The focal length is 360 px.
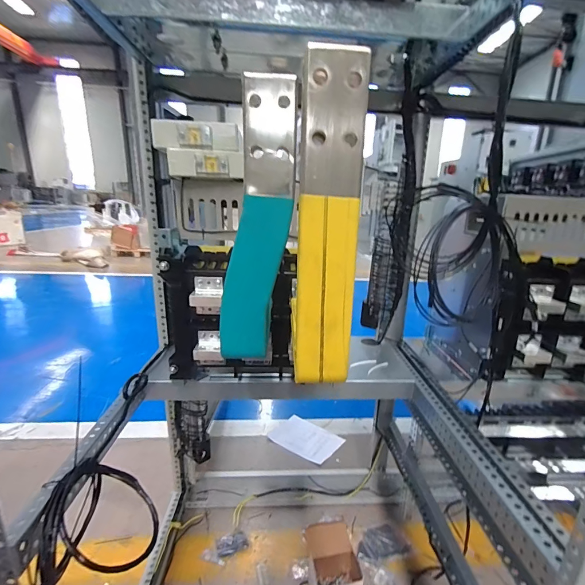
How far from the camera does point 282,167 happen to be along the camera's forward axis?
0.42m

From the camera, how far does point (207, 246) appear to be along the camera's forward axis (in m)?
0.78

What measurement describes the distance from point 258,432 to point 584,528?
55.32 inches

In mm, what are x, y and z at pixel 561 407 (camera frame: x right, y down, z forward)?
(805, 343, 1012)

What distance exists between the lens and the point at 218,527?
109.4cm

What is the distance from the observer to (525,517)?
460mm

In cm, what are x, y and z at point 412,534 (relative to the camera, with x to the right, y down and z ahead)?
(38.1, 76.3, 106.0)

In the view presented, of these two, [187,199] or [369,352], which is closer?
[187,199]

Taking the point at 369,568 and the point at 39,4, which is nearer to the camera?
the point at 39,4

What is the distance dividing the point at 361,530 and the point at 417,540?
180 mm

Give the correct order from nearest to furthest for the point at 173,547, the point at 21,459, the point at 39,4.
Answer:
the point at 39,4 < the point at 173,547 < the point at 21,459

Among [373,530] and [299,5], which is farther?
[373,530]

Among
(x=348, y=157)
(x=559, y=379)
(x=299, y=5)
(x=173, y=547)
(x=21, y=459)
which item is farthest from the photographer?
(x=21, y=459)

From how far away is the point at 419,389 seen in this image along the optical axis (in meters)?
0.82

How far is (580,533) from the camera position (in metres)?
0.35

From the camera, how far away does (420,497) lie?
2.928 ft

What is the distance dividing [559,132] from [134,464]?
2.33 meters

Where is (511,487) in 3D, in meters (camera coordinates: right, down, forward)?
(0.338, 0.301, 0.516)

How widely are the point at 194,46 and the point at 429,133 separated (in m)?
0.64

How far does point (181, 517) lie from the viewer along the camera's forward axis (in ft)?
3.81

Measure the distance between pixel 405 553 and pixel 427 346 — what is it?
2.087 ft

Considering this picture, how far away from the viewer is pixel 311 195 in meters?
0.36

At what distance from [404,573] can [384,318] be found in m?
0.73
